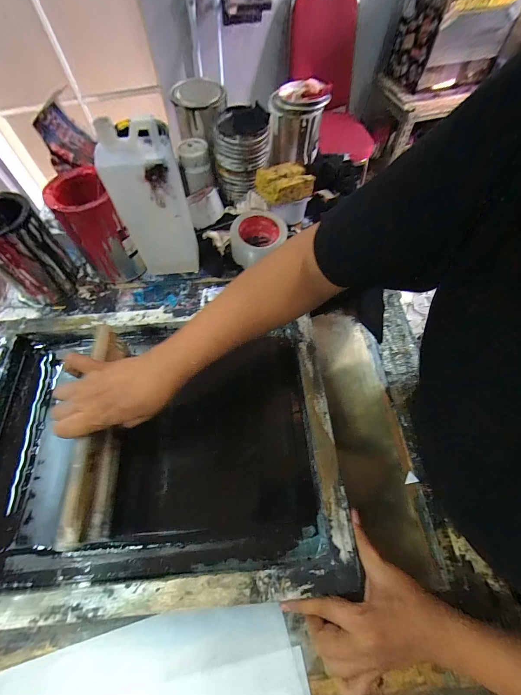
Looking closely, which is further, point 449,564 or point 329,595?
point 449,564

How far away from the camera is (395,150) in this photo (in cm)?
171.1

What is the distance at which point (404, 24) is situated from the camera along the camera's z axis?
1.58 m

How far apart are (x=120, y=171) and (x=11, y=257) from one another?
22.8 cm

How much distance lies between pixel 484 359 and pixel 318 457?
340 mm

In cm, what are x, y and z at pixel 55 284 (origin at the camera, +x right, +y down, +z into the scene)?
(-37.0, -10.7, 50.8)

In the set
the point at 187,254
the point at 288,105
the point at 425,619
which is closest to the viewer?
the point at 425,619

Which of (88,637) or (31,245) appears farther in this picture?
(31,245)

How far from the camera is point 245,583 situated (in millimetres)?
274

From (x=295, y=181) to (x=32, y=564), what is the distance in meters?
0.71

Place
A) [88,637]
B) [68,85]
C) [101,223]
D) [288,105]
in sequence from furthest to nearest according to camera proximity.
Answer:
[68,85] > [288,105] > [101,223] > [88,637]

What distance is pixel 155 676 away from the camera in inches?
10.06

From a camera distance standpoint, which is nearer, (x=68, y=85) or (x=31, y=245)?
(x=31, y=245)

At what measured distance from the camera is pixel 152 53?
1.56 m

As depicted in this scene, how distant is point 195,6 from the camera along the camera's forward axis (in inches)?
50.92

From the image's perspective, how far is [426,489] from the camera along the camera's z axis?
1.175 ft

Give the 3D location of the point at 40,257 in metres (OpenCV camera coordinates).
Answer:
(-0.362, -0.142, 0.469)

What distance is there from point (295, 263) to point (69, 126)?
48.1 centimetres

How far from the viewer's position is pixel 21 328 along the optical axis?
18.05 inches

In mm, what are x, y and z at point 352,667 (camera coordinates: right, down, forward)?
(90, 313, 236)

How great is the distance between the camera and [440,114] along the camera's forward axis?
1.68m

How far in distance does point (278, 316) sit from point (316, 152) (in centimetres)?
52.3

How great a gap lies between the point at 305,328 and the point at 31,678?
53.7 centimetres
